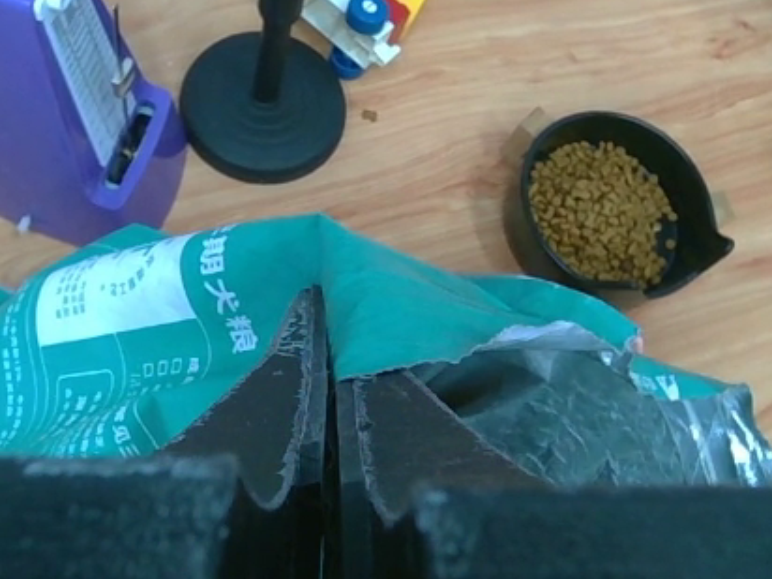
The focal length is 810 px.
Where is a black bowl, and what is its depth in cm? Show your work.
Pixel: (703, 246)
Opposite edges: (516, 256), (696, 166)
Size in pixels = sqrt((696 - 516)^2 + (256 - 166)^2) = 201 px
True size ≈ 13.3 cm
Depth = focal length * true size / size in pixels = 810 * 13.3 / 201 = 53.6 cm
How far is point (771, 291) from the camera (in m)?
0.555
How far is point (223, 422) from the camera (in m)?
0.088
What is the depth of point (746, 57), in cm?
63.3
